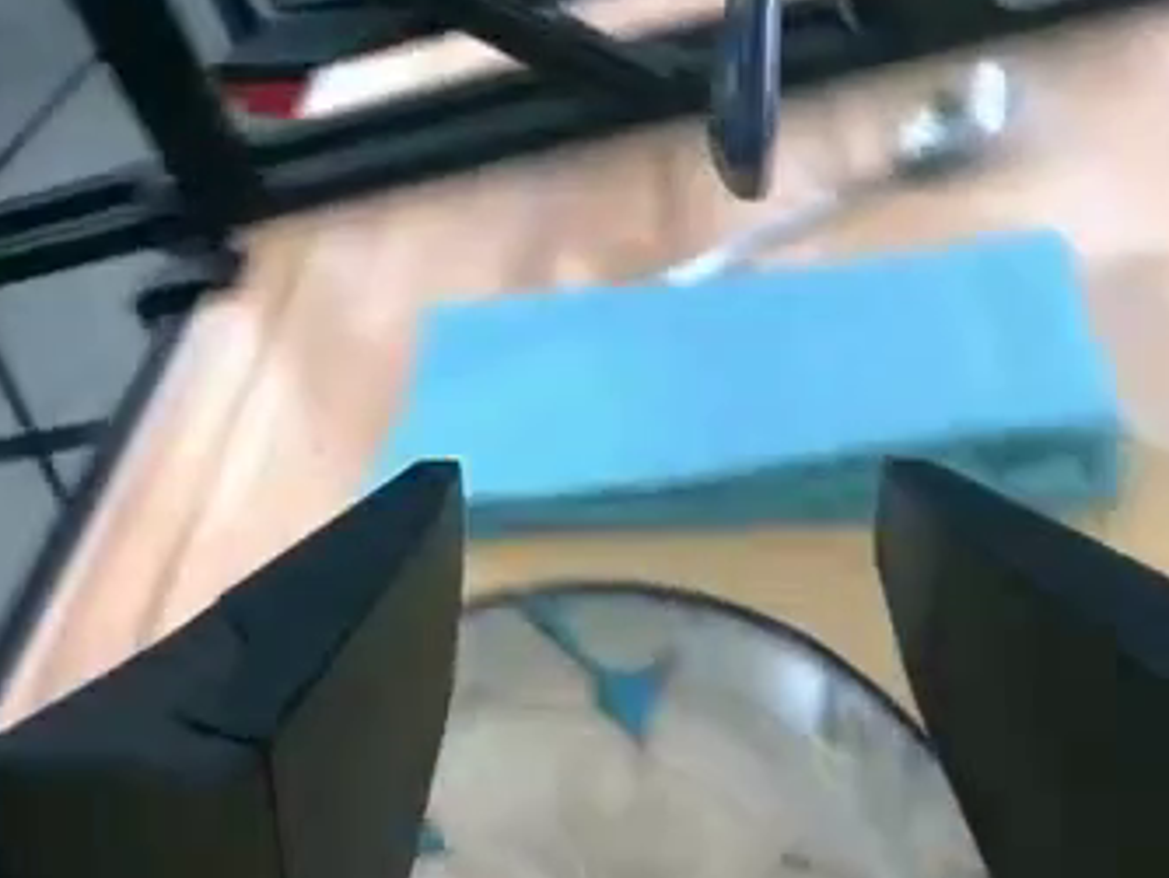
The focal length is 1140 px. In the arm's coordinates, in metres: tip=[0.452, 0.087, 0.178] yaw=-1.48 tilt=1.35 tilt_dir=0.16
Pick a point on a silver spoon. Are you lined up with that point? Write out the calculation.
Silver spoon: at (943, 117)
Where the gripper would land, going straight down: below the image
Gap right in the image: about 0.103 m
Gap up in the image: about 0.352 m
Image right, in the arm's axes = (cos(yaw), sin(yaw)) = (cos(-1.48), sin(-1.48)) = (0.091, -0.996)
Image up, in the arm's axes = (-sin(yaw), cos(yaw)) = (0.996, 0.091)
Move = gap right * image right + gap up * image up = 0.103 * (0.091, -0.996) + 0.352 * (0.996, 0.091) = (0.360, -0.071) m
New position = tip + move = (0.452, 0.087) + (0.360, -0.071) = (0.812, 0.016) m
Length of the move = sqrt(0.360^2 + (-0.071)^2) = 0.367 m
Lined up (within 0.02 m)? 0.367 >= 0.02, so no
